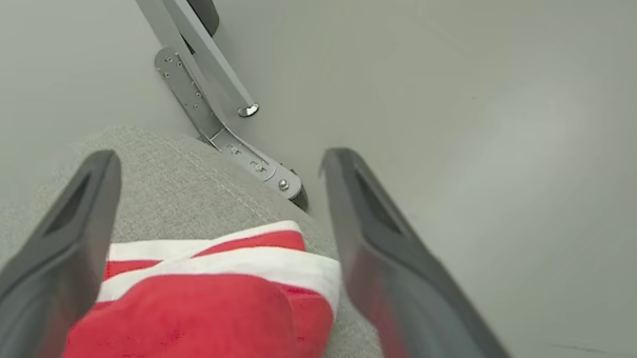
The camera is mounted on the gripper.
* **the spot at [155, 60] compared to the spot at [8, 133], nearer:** spot at [8, 133]
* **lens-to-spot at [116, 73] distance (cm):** 61.3
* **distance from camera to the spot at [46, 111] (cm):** 57.2
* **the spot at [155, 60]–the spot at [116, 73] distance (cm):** 5.8
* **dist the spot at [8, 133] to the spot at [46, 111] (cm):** 5.1
